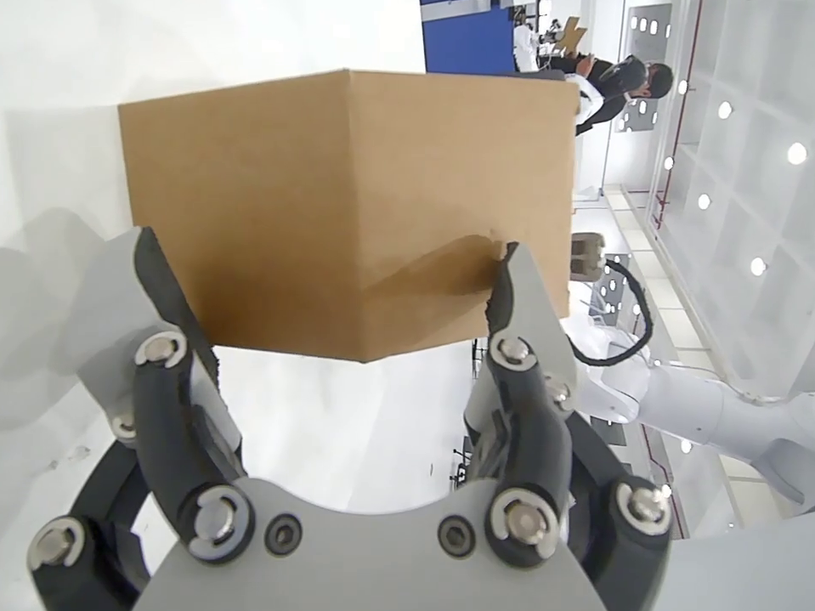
Camera-to-carton range (millimetres)? Number only.
=> 104
How long is the carton please (millimetres)? Number only.
=> 147
Does the width of the carton exceed 100 mm? Answer yes or no.
=> No
